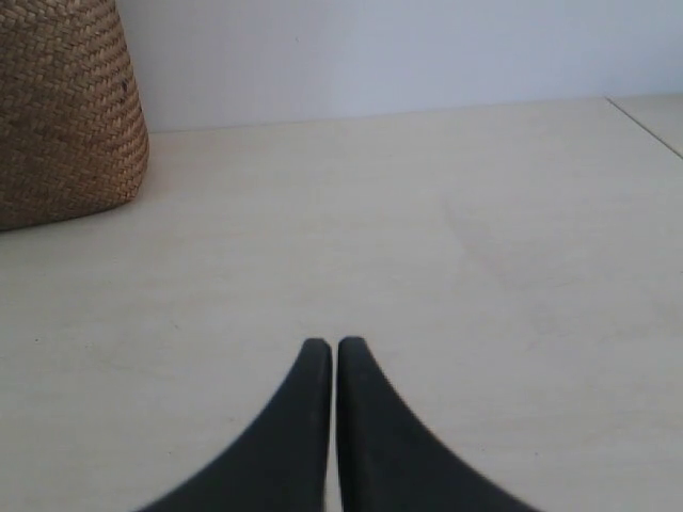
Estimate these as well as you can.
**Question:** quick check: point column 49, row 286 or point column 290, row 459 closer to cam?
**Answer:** point column 290, row 459

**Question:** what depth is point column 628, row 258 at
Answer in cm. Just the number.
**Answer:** 40.8

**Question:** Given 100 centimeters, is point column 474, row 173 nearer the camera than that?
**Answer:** yes

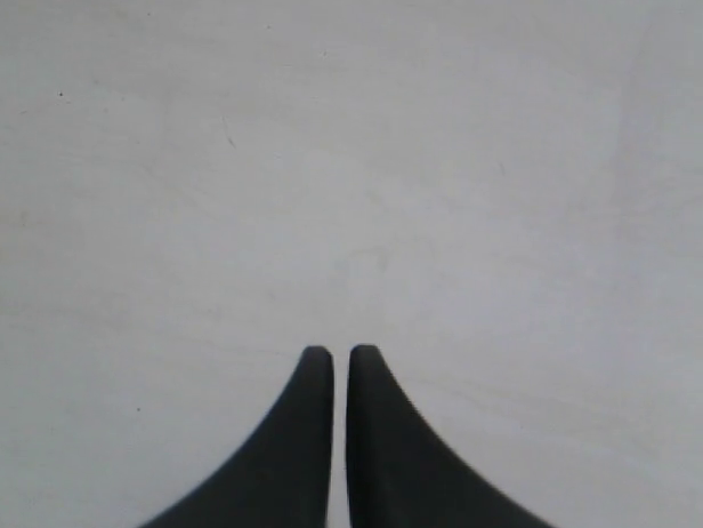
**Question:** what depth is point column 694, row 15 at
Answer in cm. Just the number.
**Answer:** 33.9

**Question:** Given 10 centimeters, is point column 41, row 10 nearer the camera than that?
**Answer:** no

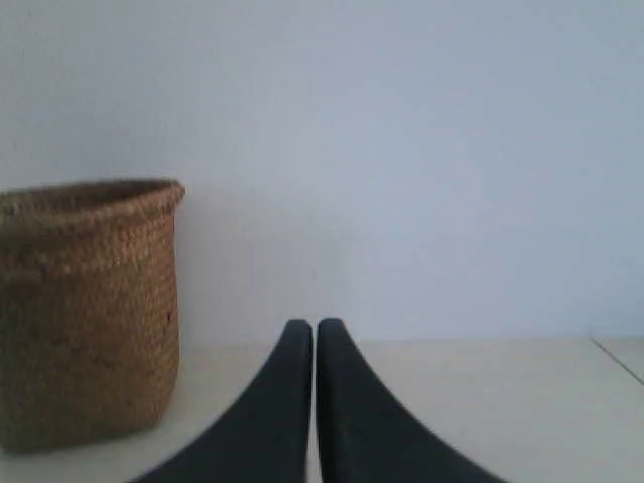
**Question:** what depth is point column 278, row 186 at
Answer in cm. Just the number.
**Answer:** 63.9

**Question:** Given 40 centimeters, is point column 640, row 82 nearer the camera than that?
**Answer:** no

